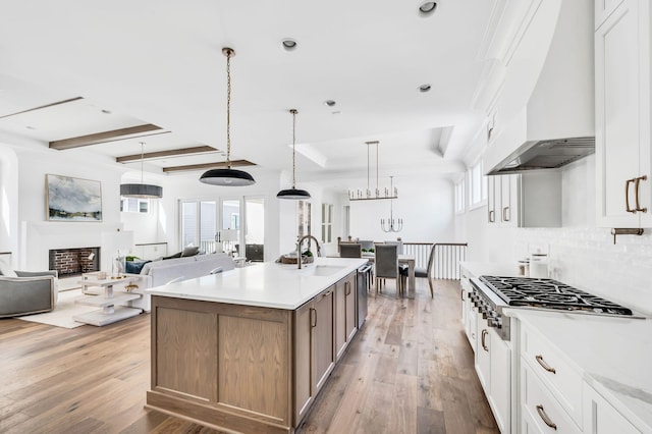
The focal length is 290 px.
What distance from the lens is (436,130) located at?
479cm

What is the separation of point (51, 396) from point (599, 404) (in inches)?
132

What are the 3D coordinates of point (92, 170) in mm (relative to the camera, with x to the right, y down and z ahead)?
(-5171, -1025, 6484)

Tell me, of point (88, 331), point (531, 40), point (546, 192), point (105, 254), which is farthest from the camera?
point (105, 254)

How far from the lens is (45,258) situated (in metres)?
5.70

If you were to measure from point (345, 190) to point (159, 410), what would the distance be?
340 inches

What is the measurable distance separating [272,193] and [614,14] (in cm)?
673

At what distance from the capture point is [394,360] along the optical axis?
9.56ft

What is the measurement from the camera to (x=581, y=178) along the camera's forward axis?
1.95m

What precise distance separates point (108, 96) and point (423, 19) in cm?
300

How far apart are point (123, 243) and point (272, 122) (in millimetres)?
3323

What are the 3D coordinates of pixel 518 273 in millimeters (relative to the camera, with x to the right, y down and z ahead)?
(1770, 521, 2703)

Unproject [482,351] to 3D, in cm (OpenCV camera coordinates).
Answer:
(120, 104, 225)

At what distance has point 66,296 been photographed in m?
5.39

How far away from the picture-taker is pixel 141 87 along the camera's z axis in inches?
109

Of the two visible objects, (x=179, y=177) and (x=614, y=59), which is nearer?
(x=614, y=59)

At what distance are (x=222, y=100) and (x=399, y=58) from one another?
184 centimetres

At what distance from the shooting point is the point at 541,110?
1.45m

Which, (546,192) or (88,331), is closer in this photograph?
(546,192)

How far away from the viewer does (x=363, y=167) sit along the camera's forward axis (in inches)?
262

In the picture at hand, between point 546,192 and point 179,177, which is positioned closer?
point 546,192

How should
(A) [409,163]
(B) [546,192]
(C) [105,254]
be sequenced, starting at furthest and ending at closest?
1. (A) [409,163]
2. (C) [105,254]
3. (B) [546,192]

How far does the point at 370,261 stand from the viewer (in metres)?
5.82
